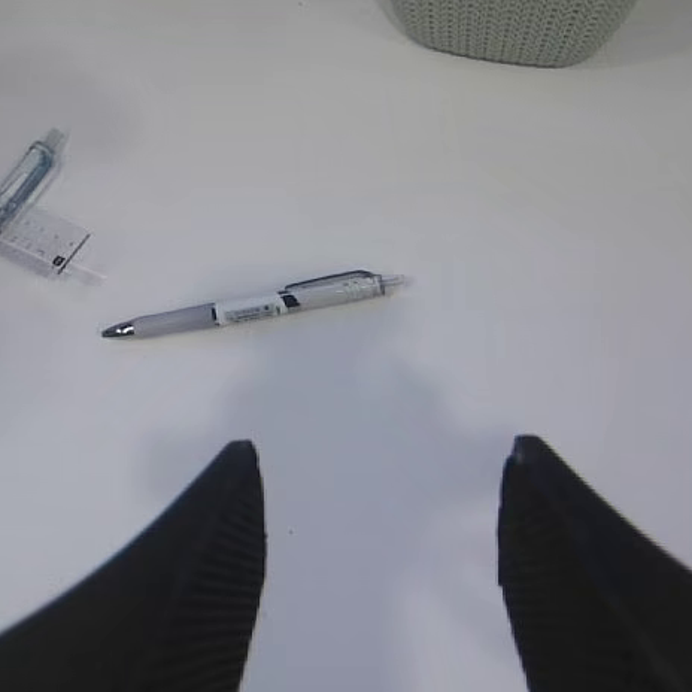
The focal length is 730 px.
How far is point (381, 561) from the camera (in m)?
0.320
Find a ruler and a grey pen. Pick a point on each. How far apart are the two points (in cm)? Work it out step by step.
Ruler: pixel (39, 240), depth ≈ 38.2 cm
Grey pen: pixel (357, 285), depth ≈ 36.2 cm
Offset across the image ≈ 16.7 cm
Depth offset = 38.2 - 36.2 = 2.0 cm
Total distance = √(offset across the image² + depth offset²) = √(16.7² + 2.0²) = 16.8 cm
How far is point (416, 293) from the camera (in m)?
0.370
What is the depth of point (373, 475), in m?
0.335
